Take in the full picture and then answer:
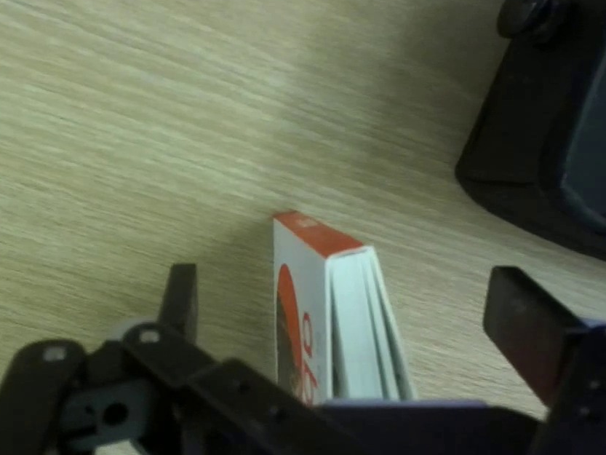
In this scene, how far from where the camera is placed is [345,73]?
229 millimetres

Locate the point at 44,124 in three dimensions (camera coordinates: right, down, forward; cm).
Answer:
(-10.5, -4.2, 20.6)

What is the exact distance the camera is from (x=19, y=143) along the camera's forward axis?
204 mm

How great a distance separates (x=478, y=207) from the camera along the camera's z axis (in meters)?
0.247

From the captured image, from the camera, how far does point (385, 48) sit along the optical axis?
231 millimetres

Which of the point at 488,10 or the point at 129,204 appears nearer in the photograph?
the point at 129,204

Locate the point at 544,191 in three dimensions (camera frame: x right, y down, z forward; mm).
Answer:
(79, -12, 187)

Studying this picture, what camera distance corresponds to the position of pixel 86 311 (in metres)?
0.217

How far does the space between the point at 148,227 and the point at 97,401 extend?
12.1 cm

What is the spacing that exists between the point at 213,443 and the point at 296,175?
5.79 inches

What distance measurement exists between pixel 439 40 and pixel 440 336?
130 mm

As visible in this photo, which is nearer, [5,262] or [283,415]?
[283,415]

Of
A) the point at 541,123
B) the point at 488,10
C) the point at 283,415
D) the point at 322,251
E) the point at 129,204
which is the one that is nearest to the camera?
the point at 283,415

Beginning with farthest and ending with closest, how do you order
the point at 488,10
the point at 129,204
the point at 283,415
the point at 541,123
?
1. the point at 488,10
2. the point at 129,204
3. the point at 541,123
4. the point at 283,415

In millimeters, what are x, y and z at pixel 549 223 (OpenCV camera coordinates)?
(93, -1, 215)

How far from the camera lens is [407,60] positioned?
0.233 metres

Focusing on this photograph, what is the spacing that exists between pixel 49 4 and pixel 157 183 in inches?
3.24

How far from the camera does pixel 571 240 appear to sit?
0.760 ft

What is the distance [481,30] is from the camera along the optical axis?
0.238 meters

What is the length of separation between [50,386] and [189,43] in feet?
0.526

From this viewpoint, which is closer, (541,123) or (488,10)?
(541,123)

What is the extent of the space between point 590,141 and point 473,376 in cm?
11.6

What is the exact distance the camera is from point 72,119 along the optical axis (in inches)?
8.20
